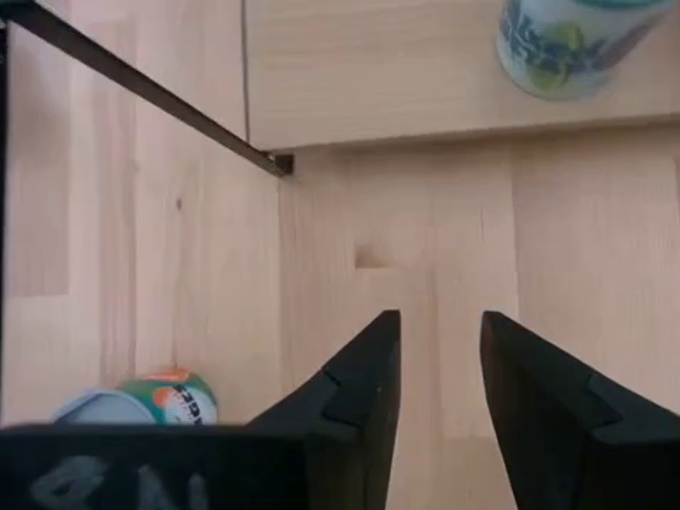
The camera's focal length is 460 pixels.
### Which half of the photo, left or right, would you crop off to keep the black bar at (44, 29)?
right

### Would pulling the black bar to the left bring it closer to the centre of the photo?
no

